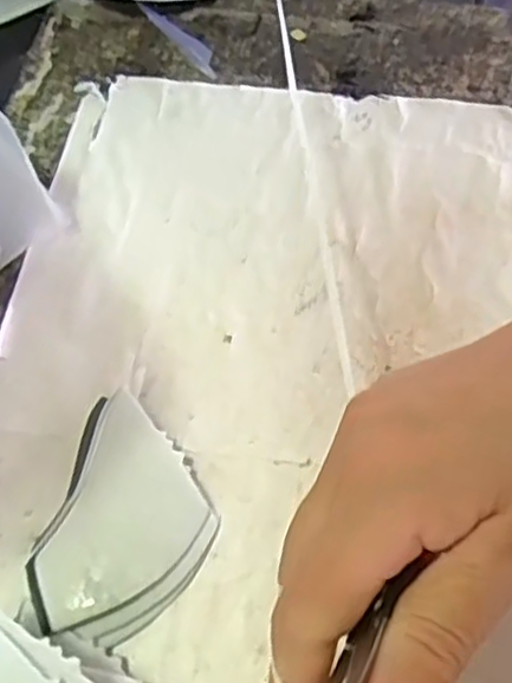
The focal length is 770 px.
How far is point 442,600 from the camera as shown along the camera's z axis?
0.189 meters

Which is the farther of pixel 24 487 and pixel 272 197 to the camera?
pixel 272 197

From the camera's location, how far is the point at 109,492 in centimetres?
32.4

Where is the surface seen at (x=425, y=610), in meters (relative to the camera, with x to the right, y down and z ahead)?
(0.042, 0.066, 0.190)

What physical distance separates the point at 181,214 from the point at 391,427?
0.234 metres

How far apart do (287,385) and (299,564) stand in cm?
15.8

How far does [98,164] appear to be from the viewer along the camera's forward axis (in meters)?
0.424

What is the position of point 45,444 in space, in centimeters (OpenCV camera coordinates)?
(-9.2, 4.5, 34.9)

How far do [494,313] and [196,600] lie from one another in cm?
19.1

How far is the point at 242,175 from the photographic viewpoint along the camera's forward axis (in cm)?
41.6

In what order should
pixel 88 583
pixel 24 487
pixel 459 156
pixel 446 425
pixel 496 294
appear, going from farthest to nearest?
1. pixel 459 156
2. pixel 496 294
3. pixel 24 487
4. pixel 88 583
5. pixel 446 425

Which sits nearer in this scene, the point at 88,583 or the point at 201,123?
the point at 88,583

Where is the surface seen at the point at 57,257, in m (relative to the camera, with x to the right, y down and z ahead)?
(-0.099, -0.043, 0.393)

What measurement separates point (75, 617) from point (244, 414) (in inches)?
4.16

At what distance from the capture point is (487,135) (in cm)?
42.7

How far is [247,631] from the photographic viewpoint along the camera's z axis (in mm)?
305

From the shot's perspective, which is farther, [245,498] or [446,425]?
[245,498]

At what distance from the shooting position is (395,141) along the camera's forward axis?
0.427 m

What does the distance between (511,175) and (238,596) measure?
0.261 m

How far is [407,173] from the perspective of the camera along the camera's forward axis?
413 millimetres

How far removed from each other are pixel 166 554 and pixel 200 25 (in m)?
0.328

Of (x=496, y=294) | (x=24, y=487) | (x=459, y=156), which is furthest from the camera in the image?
(x=459, y=156)

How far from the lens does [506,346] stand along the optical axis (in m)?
0.217
